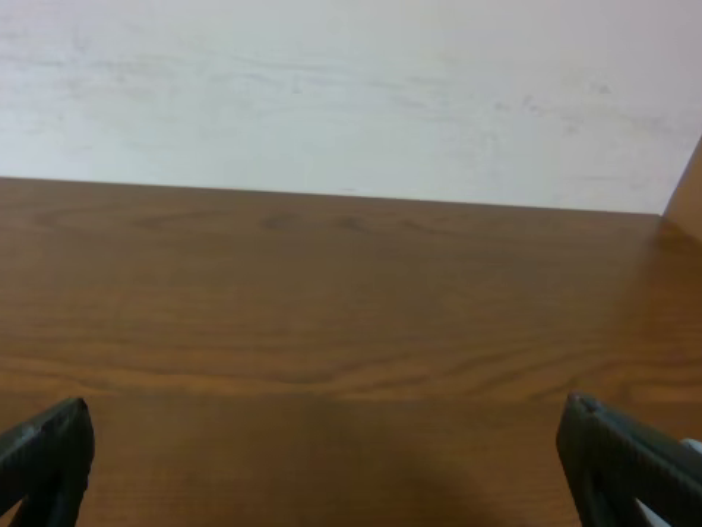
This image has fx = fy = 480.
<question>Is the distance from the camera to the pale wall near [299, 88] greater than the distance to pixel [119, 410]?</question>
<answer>yes</answer>
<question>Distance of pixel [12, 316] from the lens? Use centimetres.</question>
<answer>Close to 34.6 cm.</answer>
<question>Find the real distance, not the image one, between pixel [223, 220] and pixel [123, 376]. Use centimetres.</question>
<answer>24.2 cm</answer>
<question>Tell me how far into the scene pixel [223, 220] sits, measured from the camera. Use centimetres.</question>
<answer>Looks like 51.9 cm.</answer>
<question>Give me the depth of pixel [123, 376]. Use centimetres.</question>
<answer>Depth: 31.2 cm.</answer>
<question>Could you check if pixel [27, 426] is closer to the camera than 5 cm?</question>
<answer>no</answer>
